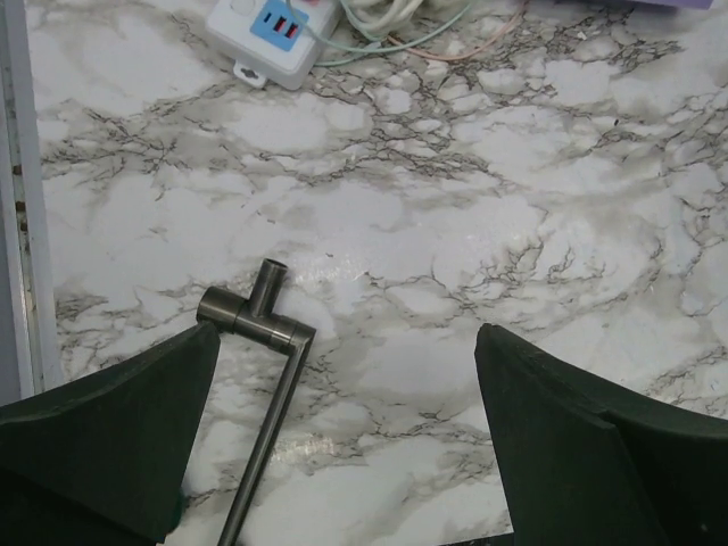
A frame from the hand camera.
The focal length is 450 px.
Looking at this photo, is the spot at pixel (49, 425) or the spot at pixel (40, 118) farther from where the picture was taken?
the spot at pixel (40, 118)
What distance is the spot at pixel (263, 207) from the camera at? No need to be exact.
36 centimetres
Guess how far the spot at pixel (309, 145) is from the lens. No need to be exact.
36 centimetres
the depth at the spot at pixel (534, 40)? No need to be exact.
38 centimetres
